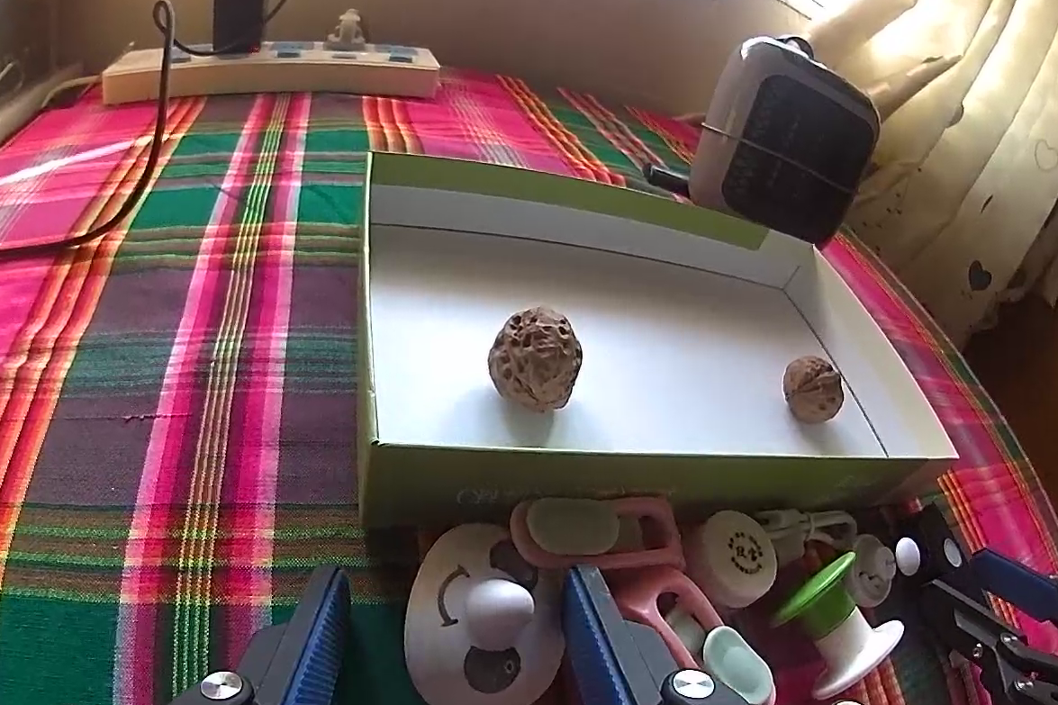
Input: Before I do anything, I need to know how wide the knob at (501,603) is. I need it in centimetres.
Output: 1.4 centimetres.
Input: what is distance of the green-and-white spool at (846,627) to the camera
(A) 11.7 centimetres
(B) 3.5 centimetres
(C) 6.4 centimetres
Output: (A) 11.7 centimetres
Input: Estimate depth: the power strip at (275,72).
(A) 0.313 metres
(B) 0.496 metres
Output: (A) 0.313 metres
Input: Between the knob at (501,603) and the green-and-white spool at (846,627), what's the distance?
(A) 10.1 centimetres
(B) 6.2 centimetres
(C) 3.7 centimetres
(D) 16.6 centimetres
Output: (A) 10.1 centimetres
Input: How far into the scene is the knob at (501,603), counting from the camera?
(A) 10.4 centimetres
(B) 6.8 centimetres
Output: (A) 10.4 centimetres
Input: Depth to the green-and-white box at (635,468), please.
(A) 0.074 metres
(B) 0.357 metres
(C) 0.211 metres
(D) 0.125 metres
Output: (D) 0.125 metres
